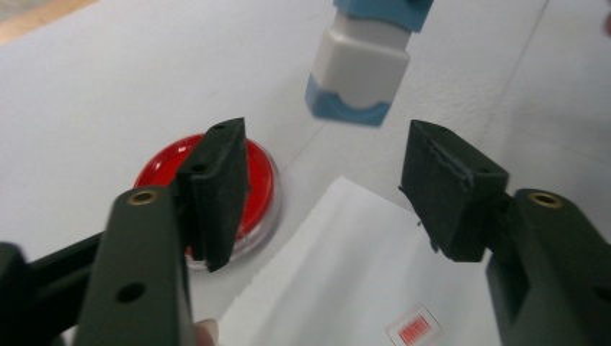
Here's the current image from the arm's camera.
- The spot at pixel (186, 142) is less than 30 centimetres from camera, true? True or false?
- True
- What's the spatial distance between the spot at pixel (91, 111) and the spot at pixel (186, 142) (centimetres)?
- 9.8 centimetres
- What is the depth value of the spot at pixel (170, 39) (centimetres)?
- 28.0 centimetres
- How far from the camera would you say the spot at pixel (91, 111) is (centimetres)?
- 22.6 centimetres
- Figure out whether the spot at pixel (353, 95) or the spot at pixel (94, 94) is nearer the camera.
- The spot at pixel (353, 95)
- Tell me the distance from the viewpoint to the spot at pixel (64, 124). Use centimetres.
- 21.9 centimetres
